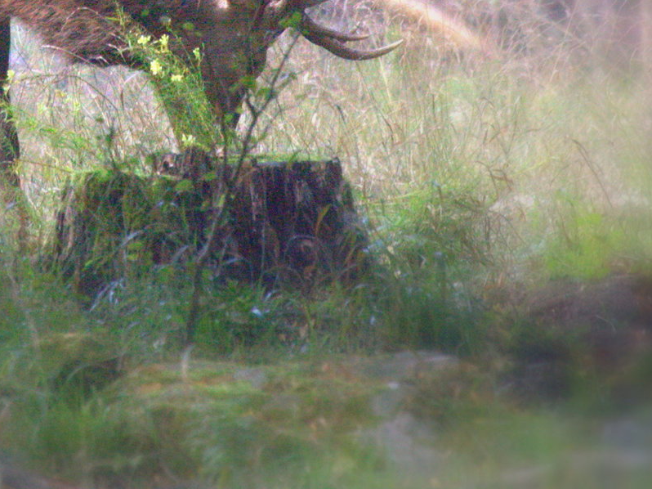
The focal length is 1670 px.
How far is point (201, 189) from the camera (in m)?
3.926
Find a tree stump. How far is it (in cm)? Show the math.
Location: (193, 222)
Edge pixels: (55, 222), (360, 222)
Size in pixels = 360 - 55 = 305 px
True size: about 71.2 cm
Distance from the camera = focal length * true size / size in pixels = 1670 * 71.2 / 305 = 389.8 cm
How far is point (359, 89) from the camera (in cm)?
470.2
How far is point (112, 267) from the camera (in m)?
3.809
